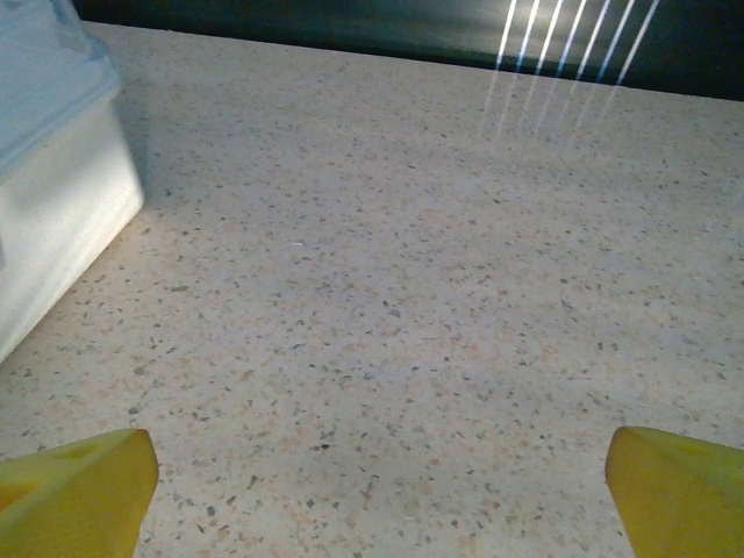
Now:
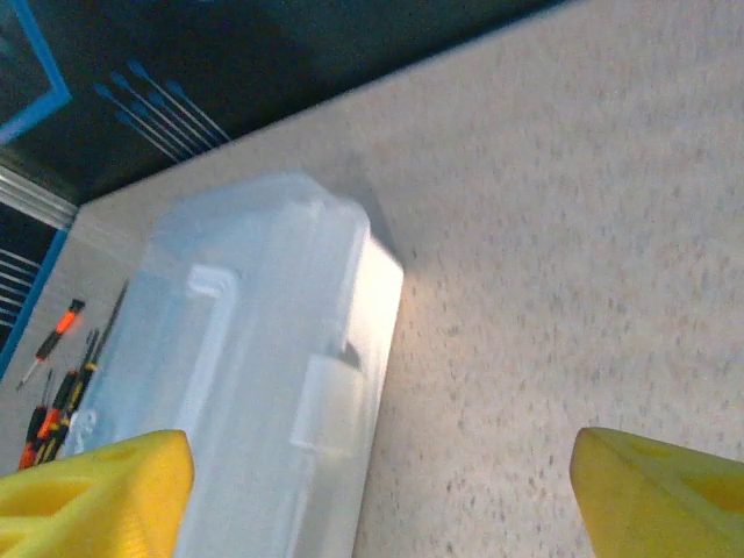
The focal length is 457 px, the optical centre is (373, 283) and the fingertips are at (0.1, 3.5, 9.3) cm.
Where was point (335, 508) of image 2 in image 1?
out of view
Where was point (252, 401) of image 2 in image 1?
out of view
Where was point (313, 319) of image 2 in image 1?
out of view
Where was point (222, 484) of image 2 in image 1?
out of view
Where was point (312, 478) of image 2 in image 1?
out of view
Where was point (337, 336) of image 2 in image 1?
out of view
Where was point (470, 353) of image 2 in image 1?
[190, 321]
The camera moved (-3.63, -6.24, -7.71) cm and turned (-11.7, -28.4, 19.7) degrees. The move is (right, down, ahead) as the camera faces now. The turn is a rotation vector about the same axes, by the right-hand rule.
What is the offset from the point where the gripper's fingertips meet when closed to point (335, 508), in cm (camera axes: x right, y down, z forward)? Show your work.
Match in image 1: out of view, so can't triangulate
Depth by eye ≈ 25.6 cm
Right of the camera = (x - centre x) × depth / focal length = (335 - 373) × 25.6 / 457 = -2.1 cm
Down from the camera = (y - centre y) × depth / focal length = (508 - 283) × 25.6 / 457 = 12.6 cm
From the fingertips = (right, down, depth) - fingertips = (-2.1, 12.6, 25.6) - (0.1, 3.5, 9.3) = (-2.2, 9.1, 16.3) cm
Between the fingers? no
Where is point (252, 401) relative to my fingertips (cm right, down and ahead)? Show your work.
Match in image 1: out of view, so can't triangulate
Depth by eye ≈ 23.3 cm
Right of the camera = (x - centre x) × depth / focal length = (252 - 373) × 23.3 / 457 = -6.2 cm
Down from the camera = (y - centre y) × depth / focal length = (401 - 283) × 23.3 / 457 = 6.0 cm
From the fingertips = (right, down, depth) - fingertips = (-6.2, 6.0, 23.3) - (0.1, 3.5, 9.3) = (-6.3, 2.5, 14.0) cm
Between the fingers? no
